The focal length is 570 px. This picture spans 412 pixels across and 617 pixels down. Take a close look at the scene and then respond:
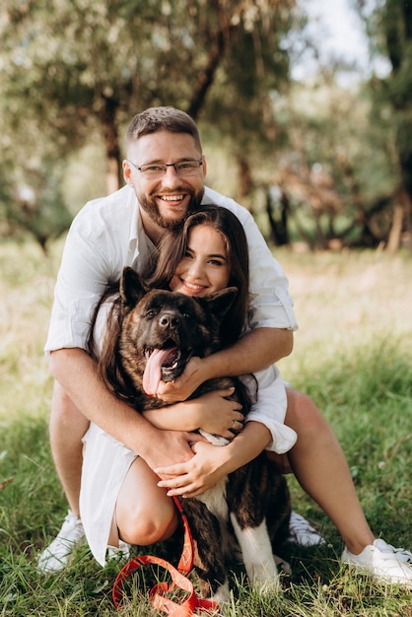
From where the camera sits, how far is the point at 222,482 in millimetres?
2305

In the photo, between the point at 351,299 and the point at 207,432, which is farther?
the point at 351,299

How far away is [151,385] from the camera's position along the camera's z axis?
6.96 feet

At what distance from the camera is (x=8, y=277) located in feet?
27.1

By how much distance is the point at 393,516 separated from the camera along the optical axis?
9.39 feet

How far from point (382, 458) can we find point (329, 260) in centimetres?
721

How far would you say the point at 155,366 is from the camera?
85.5 inches

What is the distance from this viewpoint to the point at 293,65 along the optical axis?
871 centimetres

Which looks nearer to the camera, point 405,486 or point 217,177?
point 405,486

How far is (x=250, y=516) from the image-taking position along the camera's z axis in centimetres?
224

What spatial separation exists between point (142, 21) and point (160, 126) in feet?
17.0

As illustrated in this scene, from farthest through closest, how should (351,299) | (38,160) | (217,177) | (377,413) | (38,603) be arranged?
1. (217,177)
2. (38,160)
3. (351,299)
4. (377,413)
5. (38,603)

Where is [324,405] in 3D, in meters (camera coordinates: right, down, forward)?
(0.86, 0.71, 4.14)

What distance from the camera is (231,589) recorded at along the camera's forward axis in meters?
2.34

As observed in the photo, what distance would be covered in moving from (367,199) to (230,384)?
12.7 metres

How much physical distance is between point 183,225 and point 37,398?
7.83ft

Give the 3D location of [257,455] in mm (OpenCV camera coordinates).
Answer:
(219, 622, 2402)

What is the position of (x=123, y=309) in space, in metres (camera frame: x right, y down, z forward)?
(-0.35, 0.01, 2.42)

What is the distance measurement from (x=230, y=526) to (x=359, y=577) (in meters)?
0.57

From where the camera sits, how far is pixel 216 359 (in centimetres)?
233

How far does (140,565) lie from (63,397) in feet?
2.64

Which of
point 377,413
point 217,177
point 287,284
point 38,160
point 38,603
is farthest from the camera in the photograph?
point 217,177

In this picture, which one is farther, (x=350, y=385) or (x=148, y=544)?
(x=350, y=385)
